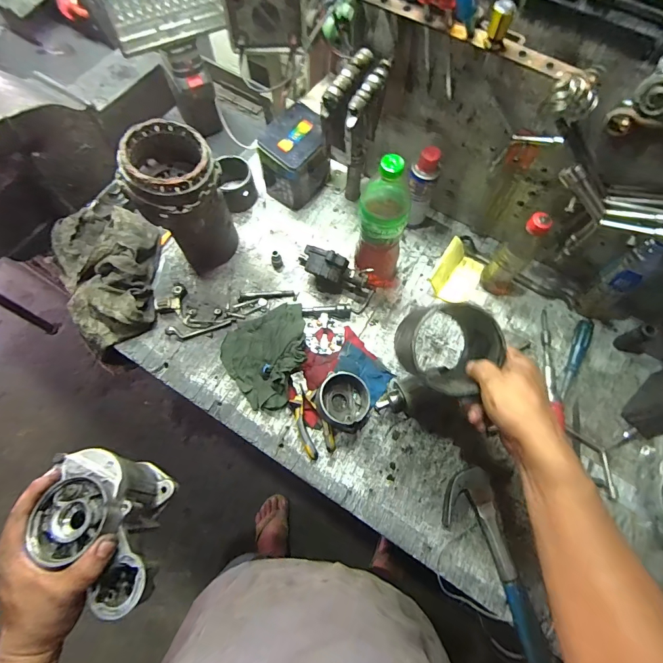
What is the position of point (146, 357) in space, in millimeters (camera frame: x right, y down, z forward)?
(-333, 47, 690)

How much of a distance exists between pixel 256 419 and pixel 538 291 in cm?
58.1

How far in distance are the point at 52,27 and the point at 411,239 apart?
1133 mm

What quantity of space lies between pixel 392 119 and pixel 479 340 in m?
0.420

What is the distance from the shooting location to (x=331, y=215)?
31.53 inches

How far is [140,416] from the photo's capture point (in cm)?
152.4

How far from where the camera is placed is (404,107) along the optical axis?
63.8cm

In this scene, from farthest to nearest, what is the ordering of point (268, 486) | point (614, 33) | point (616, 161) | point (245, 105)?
point (268, 486), point (245, 105), point (616, 161), point (614, 33)

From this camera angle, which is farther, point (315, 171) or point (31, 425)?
point (31, 425)

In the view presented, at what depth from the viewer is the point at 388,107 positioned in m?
0.643

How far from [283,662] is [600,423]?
0.624 metres

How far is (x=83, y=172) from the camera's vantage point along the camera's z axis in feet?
2.498

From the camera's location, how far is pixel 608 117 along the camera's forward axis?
1.575ft

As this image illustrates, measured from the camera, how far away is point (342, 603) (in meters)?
0.356

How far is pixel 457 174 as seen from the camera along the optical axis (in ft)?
2.301

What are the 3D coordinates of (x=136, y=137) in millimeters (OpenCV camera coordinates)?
(-286, -284, 560)

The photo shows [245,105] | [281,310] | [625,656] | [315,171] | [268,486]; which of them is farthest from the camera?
[268,486]

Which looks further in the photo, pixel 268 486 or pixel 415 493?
pixel 268 486

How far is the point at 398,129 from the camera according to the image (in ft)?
2.250

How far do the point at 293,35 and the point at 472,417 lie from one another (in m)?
0.637

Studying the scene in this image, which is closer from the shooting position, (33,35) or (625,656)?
(625,656)

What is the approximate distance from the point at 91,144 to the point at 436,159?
2.152 feet

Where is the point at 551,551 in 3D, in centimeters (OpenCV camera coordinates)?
(21.3, 21.4, 37.1)
